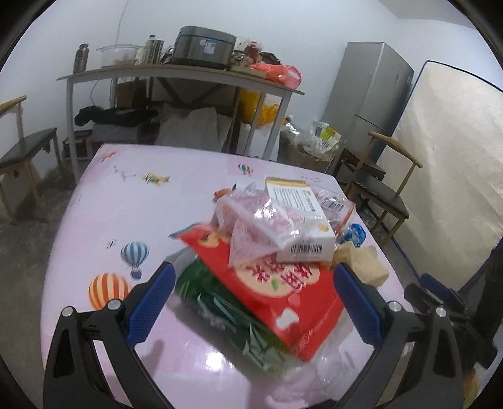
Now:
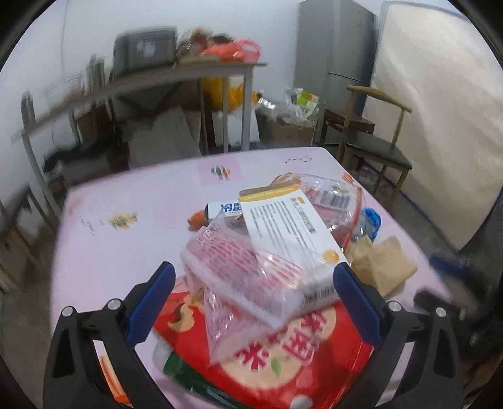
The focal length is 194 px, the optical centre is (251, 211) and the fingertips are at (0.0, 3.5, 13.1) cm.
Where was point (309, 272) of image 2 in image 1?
[307, 229]
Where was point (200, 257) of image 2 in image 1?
[237, 200]
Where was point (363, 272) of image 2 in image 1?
[344, 260]
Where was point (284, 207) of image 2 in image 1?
[297, 193]
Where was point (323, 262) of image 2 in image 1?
[318, 228]
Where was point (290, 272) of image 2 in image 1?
[298, 218]
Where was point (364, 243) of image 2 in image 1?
[348, 244]
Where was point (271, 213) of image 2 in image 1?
[287, 194]
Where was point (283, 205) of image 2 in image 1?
[296, 192]
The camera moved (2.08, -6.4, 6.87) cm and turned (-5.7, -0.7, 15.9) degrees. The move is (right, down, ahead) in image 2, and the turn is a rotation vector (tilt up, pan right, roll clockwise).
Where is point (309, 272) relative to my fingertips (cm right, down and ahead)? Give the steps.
In image 1: (307, 229)
Lens distortion: small
Without the rotation = (307, 229) rotated by (5.7, 0.7, -15.9) degrees = (310, 194)
Parallax in y = 194 - 272 = -78 px
Pixels from centre = 194 - 211 = -17 px
Depth = (focal length * move down - pixels from centre * move ahead) / parallax = (194 * (-6.4) - (-17) * 6.87) / (-78) = (-1241.6 - (-116.79)) / (-78) = -1124.81 / (-78) = 14.4 cm
Right of the camera: about 4.6 cm
Down from the camera: about 4.9 cm
Offset = (right, down, depth) - fingertips = (4.6, 4.9, 14.4) - (0.0, 3.5, 13.1) = (4.6, 1.4, 1.3) cm
Between the fingers? maybe
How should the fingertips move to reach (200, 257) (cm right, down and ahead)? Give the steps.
In image 1: (237, 200)
Lens distortion: small
Without the rotation = (237, 200) rotated by (5.7, 0.7, -15.9) degrees = (234, 185)
Parallax in y = 185 - 257 = -72 px
Pixels from centre = 185 - 211 = -26 px
Depth = (focal length * move down - pixels from centre * move ahead) / parallax = (194 * (-6.4) - (-26) * 6.87) / (-72) = (-1241.6 - (-178.62)) / (-72) = -1062.98 / (-72) = 14.8 cm
Right of the camera: about -4.0 cm
Down from the camera: about 3.6 cm
Offset = (right, down, depth) - fingertips = (-4.0, 3.6, 14.8) - (0.0, 3.5, 13.1) = (-4.0, 0.1, 1.7) cm
Between the fingers? no
